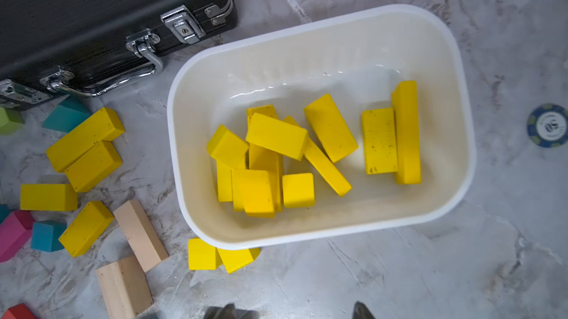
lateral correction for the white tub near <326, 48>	1 in right.
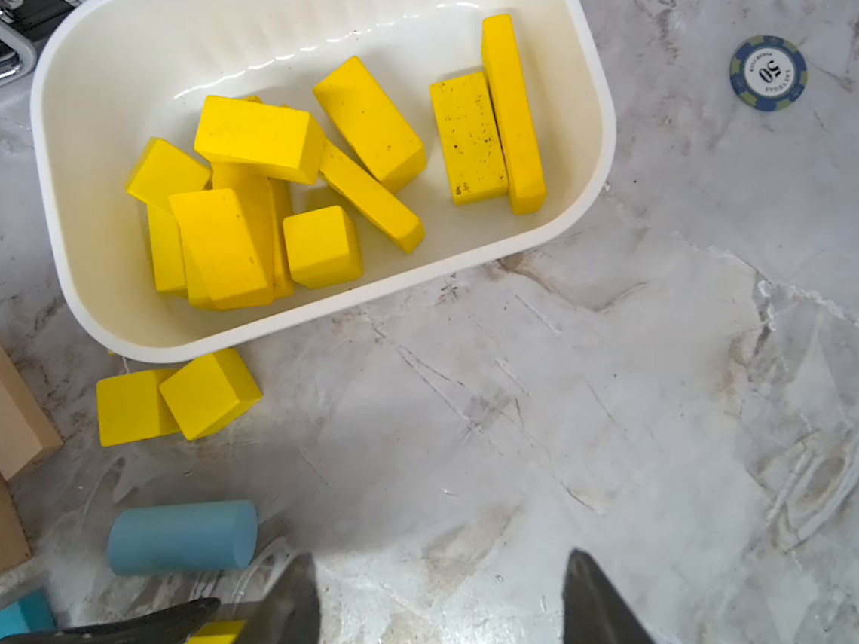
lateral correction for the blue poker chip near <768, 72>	7 in right.
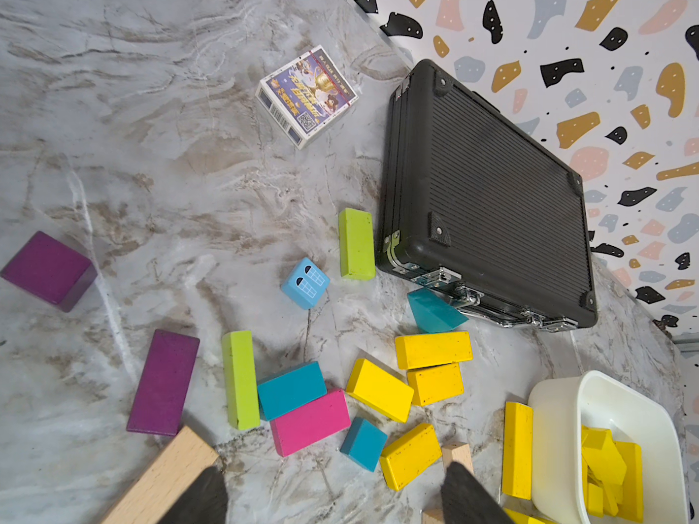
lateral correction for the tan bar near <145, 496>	4 in left.
